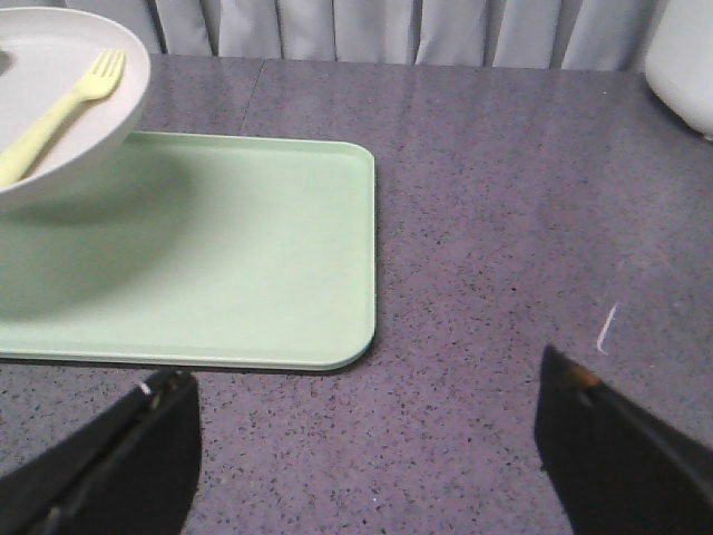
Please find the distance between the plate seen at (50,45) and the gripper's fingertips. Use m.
Roughly 0.441 metres.
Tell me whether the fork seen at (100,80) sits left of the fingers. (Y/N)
Y
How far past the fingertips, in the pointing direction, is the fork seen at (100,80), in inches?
Close to 12.8 inches.
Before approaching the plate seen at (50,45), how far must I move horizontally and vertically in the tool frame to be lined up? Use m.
It's 0.242 metres left and 0.072 metres up in the gripper's frame.
